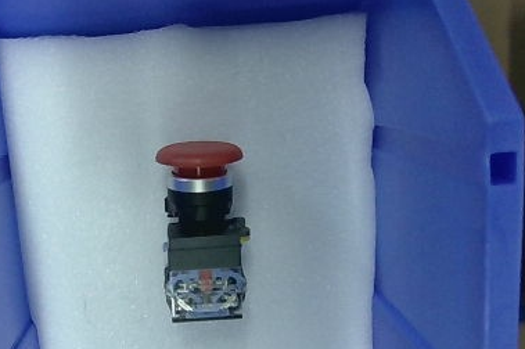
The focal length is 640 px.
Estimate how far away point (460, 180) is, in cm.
21.7
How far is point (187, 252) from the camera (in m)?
0.283
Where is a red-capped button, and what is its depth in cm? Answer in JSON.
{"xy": [191, 158], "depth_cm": 27.1}
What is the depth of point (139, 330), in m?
0.321
